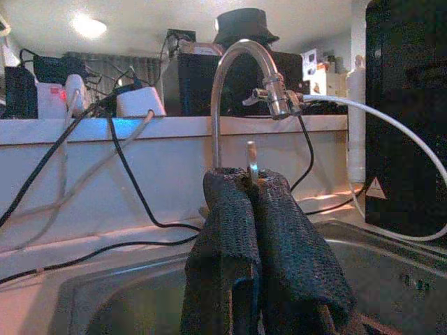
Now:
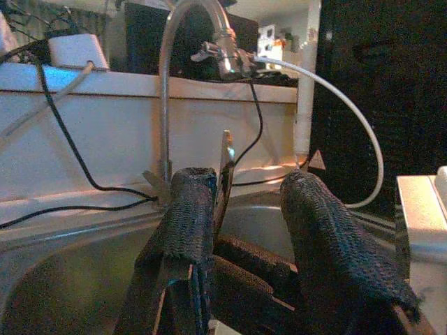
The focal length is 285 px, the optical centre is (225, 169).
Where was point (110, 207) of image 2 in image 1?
[169, 242]
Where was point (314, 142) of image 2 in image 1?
[371, 171]
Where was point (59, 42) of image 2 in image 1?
[125, 96]
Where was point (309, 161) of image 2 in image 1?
[366, 190]
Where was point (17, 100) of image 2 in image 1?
[91, 149]
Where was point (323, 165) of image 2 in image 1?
[383, 194]
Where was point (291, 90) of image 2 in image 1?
[341, 117]
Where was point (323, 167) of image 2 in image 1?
[383, 196]
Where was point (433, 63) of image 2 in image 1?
out of view
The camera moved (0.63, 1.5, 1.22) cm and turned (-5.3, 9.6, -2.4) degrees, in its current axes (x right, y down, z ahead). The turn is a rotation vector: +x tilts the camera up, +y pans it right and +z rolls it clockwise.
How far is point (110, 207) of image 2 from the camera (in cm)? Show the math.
Match in image 1: (169, 242)
Lens distortion: small
Without the rotation = (169, 242) rotated by (5.3, -9.6, 2.4) degrees = (116, 214)
Shift in y = 214 − 207 = 7 px, too small to triangulate
Depth ≈ 50.6 cm
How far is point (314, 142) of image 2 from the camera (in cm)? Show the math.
Match in image 1: (371, 171)
Lens distortion: small
Without the rotation = (371, 171) rotated by (5.3, -9.6, 2.4) degrees = (316, 150)
Shift in y = 150 − 142 = 8 px, too small to triangulate
Depth ≈ 61.0 cm
